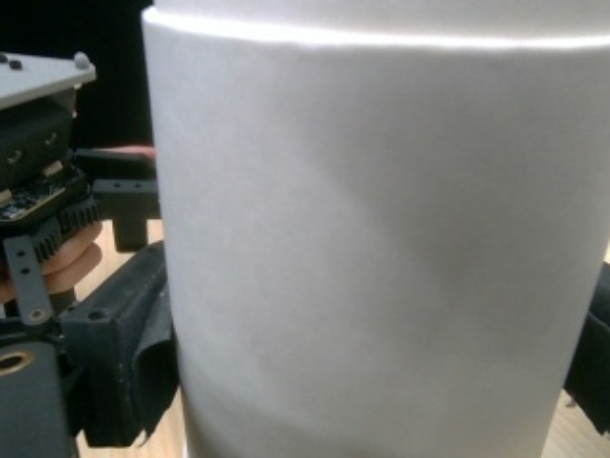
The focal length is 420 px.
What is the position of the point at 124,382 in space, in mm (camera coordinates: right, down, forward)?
(-28, 24, 66)

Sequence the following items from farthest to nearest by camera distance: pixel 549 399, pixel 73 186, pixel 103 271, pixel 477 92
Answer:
pixel 103 271 → pixel 73 186 → pixel 549 399 → pixel 477 92

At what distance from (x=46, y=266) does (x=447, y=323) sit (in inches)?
8.70

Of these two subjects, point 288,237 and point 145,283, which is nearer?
point 288,237

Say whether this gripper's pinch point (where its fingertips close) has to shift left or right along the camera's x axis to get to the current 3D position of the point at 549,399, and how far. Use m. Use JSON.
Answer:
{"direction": "right", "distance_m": 0.027}

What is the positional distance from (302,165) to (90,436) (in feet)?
0.20

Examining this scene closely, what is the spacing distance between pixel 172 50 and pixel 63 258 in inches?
8.02

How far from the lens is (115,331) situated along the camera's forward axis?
0.210ft

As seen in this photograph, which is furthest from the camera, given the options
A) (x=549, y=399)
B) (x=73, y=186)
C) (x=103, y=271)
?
(x=103, y=271)

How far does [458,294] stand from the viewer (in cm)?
4.7

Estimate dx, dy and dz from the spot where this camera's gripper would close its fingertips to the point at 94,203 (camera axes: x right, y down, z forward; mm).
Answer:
(-120, -20, 103)

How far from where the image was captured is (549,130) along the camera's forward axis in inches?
1.60

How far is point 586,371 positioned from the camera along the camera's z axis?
74mm

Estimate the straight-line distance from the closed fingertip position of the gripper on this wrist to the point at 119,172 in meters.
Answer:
0.17

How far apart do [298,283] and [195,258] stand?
0.02m

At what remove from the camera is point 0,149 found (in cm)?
17.1

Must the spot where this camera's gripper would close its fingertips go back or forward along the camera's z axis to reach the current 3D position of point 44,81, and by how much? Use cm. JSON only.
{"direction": "forward", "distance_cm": 7.5}

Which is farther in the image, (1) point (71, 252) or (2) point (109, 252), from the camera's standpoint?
(2) point (109, 252)

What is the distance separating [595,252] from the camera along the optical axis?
2.09 inches

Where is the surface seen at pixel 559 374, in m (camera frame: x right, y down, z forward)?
(0.039, 0.023, 0.063)

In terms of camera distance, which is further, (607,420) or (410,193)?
(607,420)

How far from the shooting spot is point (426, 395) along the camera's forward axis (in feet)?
0.18

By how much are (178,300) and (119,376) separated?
1.5 centimetres

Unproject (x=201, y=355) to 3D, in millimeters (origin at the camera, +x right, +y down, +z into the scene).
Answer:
(-16, 19, 64)

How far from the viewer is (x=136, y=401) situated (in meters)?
0.07

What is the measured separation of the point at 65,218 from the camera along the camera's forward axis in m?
0.21
